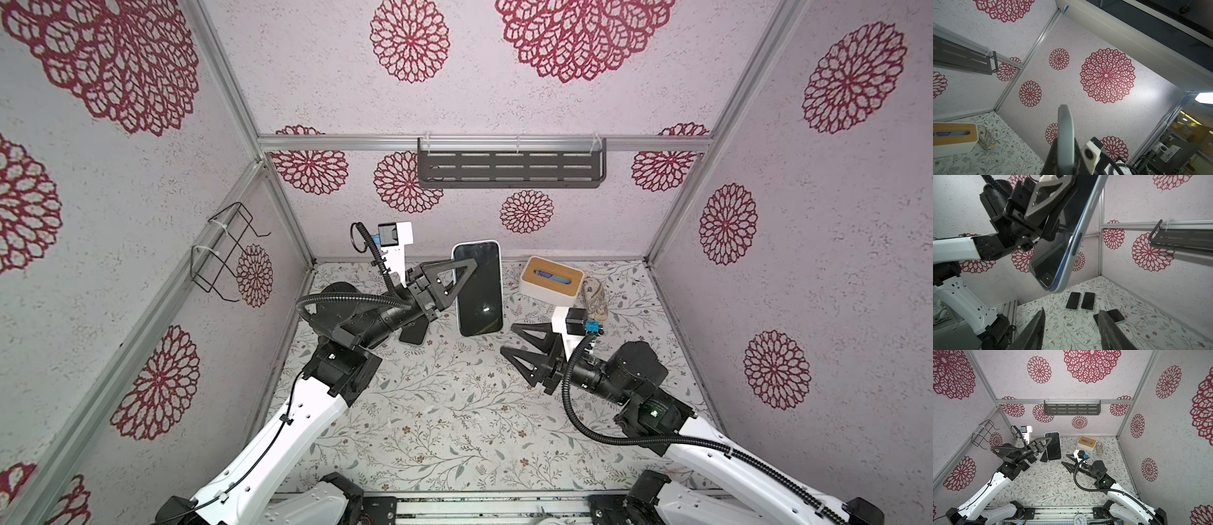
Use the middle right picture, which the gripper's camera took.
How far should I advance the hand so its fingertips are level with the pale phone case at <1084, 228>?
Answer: 3.5 cm ahead.
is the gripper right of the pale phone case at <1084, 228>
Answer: No.
